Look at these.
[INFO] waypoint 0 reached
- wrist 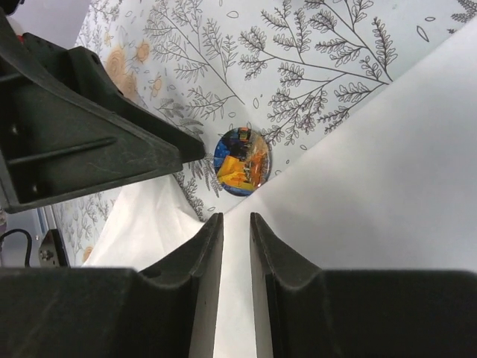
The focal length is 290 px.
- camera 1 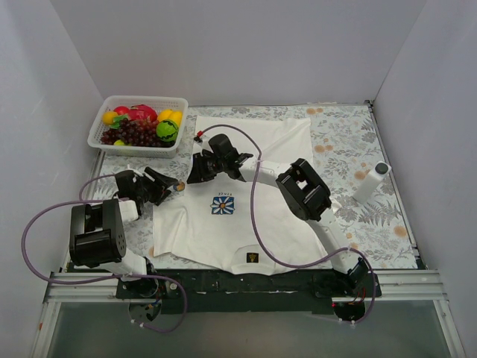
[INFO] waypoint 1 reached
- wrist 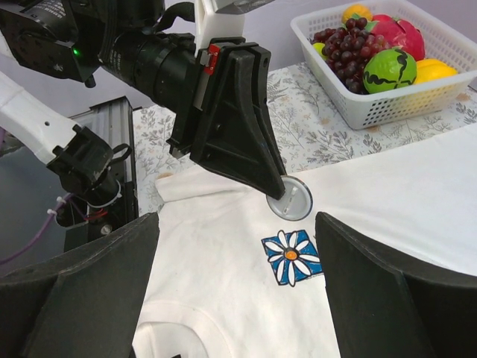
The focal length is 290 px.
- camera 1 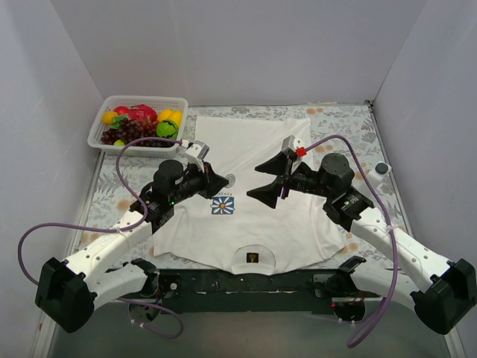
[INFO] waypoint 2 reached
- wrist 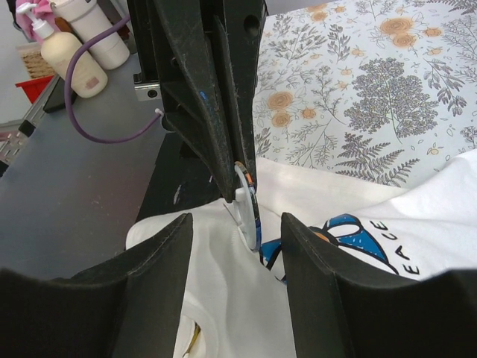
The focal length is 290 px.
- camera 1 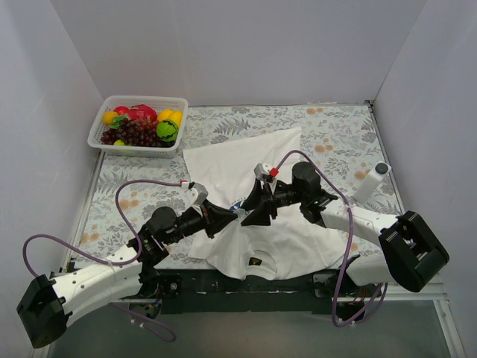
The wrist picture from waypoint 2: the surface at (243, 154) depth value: 138 millimeters
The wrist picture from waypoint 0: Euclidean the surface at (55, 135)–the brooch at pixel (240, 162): 103 millimeters
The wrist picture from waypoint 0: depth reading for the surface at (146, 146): 150 millimeters
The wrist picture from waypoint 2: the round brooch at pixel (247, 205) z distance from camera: 133 millimeters
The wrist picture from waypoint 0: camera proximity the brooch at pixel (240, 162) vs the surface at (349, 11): The surface at (349, 11)
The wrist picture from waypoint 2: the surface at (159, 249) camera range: 93 millimeters
